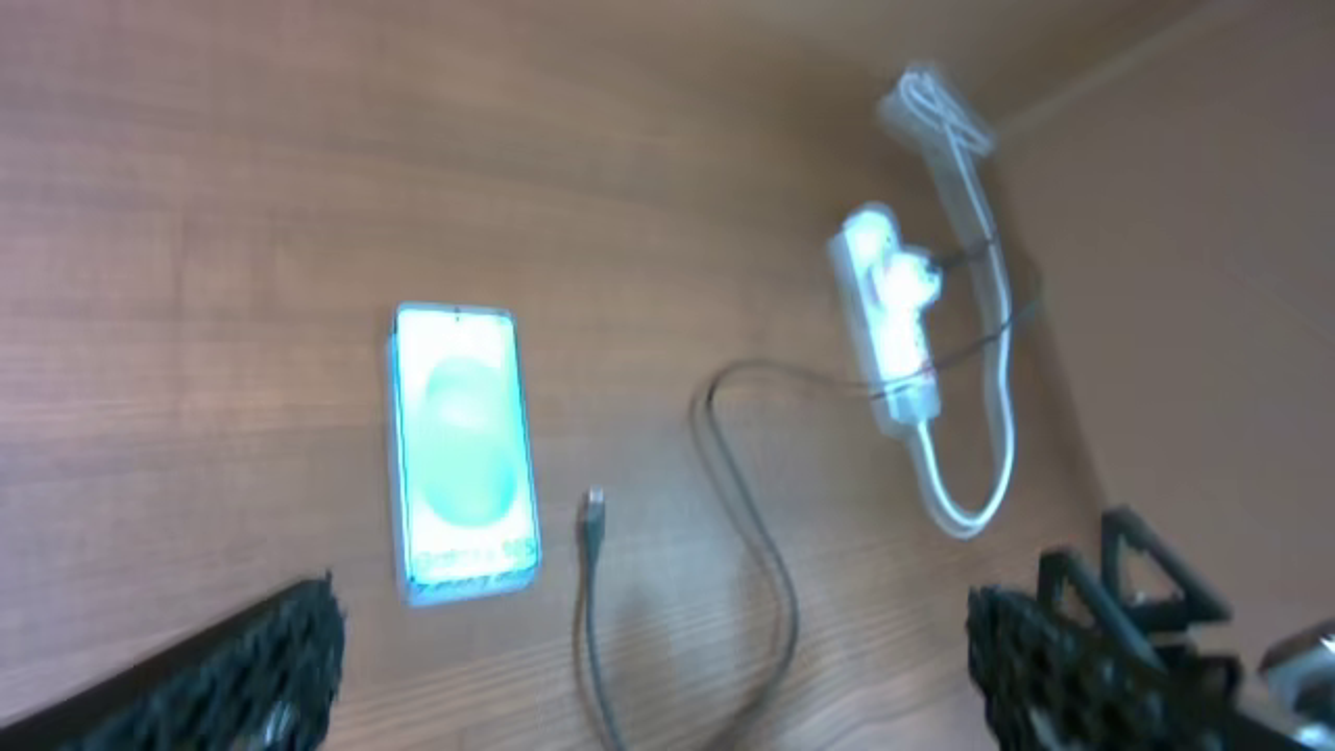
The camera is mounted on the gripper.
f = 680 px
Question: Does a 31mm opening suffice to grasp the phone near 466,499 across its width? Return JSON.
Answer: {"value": false}

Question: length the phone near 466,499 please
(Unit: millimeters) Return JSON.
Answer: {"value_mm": 160}

